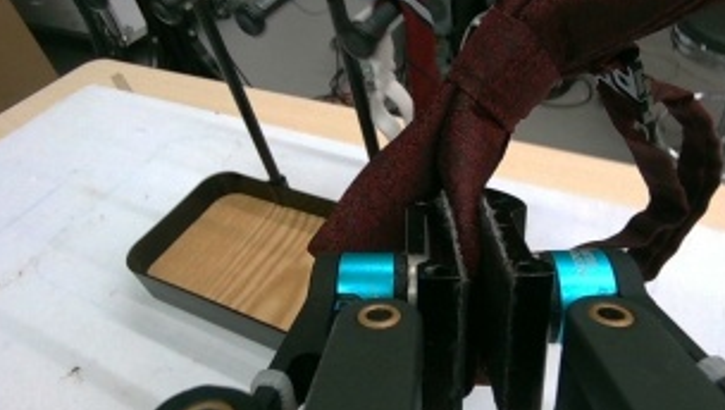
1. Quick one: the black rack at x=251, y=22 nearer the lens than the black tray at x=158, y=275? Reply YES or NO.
YES
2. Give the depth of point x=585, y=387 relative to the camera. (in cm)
6.3 cm
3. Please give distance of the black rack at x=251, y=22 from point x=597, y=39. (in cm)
13.3 cm
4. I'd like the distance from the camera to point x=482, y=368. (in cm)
9.4 cm
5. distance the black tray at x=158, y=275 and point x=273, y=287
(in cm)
8.2 cm
